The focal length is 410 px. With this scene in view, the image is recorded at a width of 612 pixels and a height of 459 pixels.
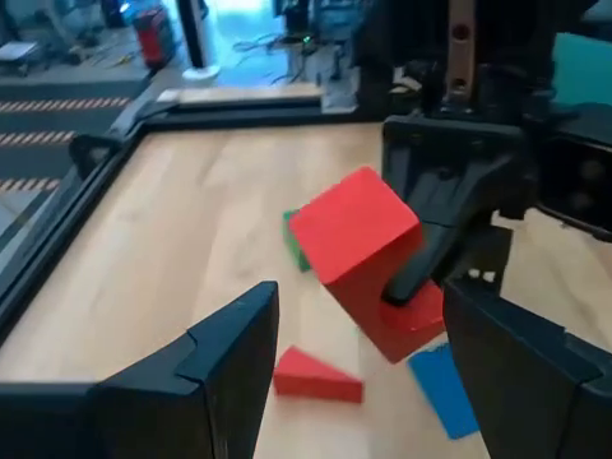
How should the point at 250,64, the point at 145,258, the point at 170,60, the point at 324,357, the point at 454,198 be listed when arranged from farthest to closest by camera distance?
the point at 170,60 → the point at 250,64 → the point at 145,258 → the point at 324,357 → the point at 454,198

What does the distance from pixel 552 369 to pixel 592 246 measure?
0.418 meters

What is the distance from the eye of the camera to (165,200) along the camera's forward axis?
0.510 m

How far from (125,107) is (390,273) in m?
3.213

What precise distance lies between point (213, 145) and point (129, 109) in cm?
263.2

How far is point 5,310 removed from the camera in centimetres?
36.3

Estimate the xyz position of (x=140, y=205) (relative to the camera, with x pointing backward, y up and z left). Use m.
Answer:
(-0.503, 0.028, 0.197)

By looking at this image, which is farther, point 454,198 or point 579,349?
point 454,198

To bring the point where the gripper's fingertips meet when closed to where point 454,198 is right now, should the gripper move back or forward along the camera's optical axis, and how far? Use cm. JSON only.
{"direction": "forward", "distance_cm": 5.2}

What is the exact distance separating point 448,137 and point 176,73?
368.0cm

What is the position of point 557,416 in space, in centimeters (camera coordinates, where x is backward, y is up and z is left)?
(-6.0, -2.8, -3.8)

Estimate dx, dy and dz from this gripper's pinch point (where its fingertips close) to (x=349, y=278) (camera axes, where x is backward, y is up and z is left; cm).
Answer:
(-0.3, 0.7, 0.3)

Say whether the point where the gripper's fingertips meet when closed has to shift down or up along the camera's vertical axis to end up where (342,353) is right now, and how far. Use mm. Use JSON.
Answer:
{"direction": "down", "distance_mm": 78}

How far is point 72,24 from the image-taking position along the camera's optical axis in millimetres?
4034

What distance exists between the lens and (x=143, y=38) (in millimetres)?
3509

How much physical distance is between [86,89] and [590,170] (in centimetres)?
374.6

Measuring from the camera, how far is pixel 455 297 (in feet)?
0.313

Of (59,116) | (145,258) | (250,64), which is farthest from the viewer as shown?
(250,64)

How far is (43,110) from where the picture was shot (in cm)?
300.7

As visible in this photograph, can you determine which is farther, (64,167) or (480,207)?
(64,167)

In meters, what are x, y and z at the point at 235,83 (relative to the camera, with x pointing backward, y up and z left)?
(-3.079, 1.078, 0.519)

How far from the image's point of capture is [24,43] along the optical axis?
378.5 cm

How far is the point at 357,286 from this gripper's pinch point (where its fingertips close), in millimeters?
8

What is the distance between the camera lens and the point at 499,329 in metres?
0.075

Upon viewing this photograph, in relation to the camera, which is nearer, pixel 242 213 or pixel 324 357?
pixel 324 357

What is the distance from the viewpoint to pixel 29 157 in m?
2.437

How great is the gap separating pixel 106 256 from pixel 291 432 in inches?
10.80
